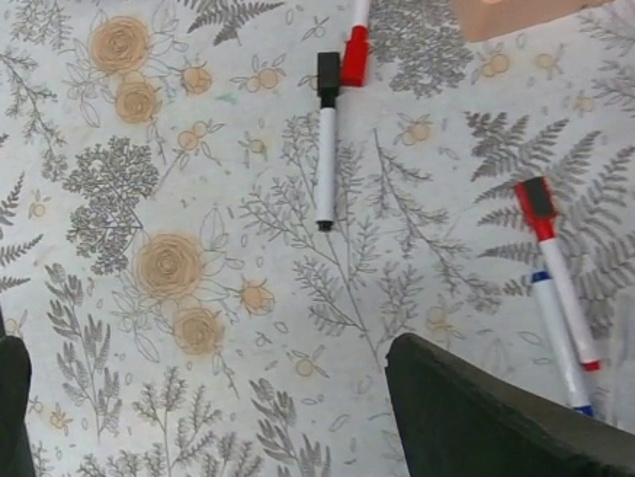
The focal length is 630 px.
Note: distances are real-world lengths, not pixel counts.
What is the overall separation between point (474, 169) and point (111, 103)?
22.0 centimetres

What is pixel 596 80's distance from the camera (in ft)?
1.26

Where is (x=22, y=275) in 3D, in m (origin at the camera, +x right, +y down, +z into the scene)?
(-0.180, 0.022, 0.361)

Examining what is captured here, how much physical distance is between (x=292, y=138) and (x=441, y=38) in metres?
0.10

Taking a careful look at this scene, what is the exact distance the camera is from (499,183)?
372mm

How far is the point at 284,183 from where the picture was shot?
0.37 meters

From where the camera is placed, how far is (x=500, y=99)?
1.255 ft

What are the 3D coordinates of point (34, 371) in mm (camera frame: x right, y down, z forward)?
(-168, 79, 349)

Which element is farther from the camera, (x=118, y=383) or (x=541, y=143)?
(x=541, y=143)

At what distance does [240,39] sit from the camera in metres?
0.39

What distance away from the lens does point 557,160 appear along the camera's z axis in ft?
1.23

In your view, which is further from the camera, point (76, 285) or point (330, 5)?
point (330, 5)

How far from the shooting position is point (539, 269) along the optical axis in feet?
1.19

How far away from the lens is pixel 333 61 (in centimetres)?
37.4

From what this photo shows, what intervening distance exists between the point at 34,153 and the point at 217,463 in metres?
0.22

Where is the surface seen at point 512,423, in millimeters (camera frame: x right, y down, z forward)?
(27, 26, 94)

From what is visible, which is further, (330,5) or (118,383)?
(330,5)

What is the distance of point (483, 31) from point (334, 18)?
0.09 meters

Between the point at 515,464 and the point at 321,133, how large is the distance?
294 millimetres

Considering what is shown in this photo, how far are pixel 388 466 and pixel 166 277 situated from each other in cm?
16.2

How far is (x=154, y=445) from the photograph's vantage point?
34.2 cm
